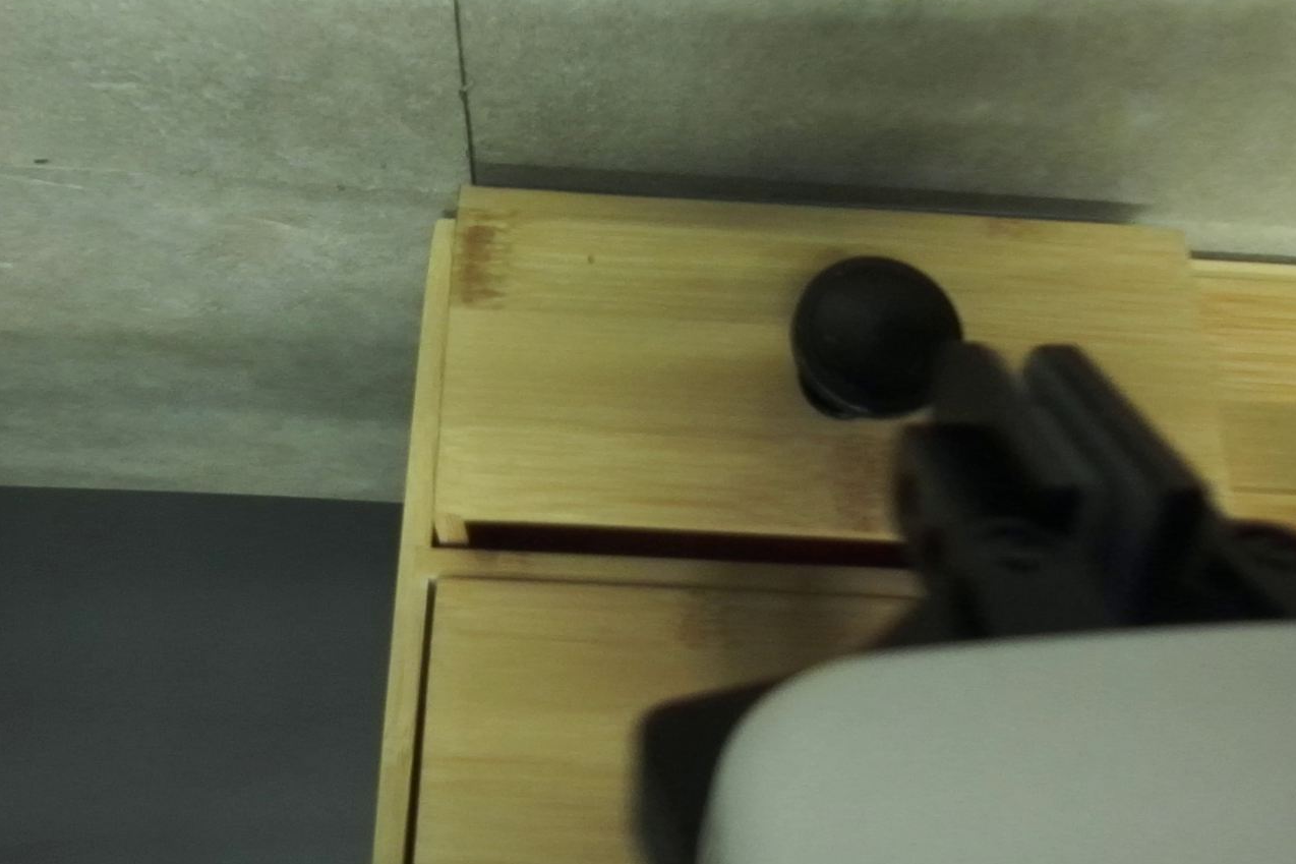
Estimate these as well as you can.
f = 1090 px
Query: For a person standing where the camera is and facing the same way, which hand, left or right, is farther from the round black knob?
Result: Left.
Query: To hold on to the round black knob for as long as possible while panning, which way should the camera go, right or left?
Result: Right.
